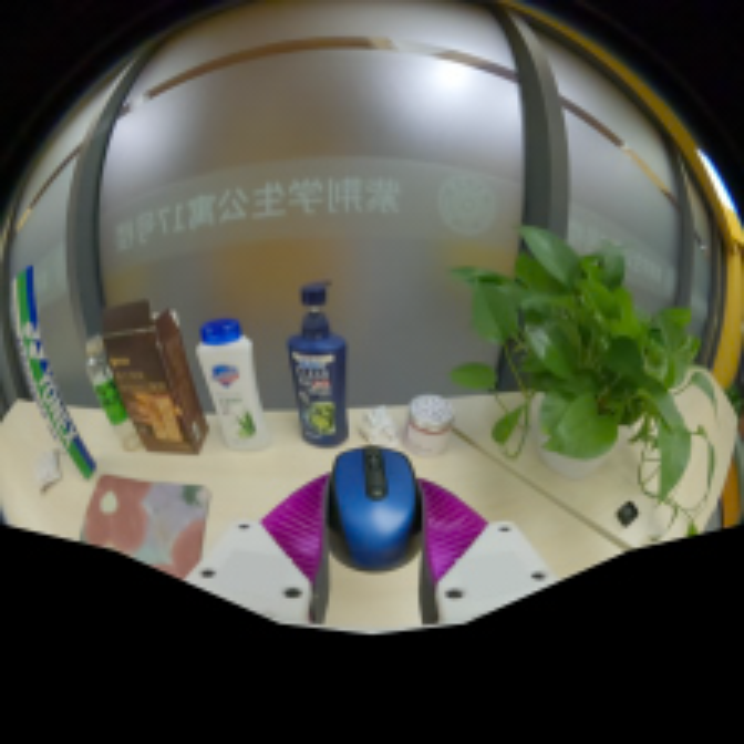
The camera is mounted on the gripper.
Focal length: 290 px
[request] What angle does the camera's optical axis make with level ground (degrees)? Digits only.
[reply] 31
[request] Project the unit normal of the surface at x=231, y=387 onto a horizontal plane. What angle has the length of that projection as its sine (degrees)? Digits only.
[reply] 89
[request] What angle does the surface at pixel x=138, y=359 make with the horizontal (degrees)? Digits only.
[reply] 90
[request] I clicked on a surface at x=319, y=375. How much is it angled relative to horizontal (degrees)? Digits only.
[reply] 90
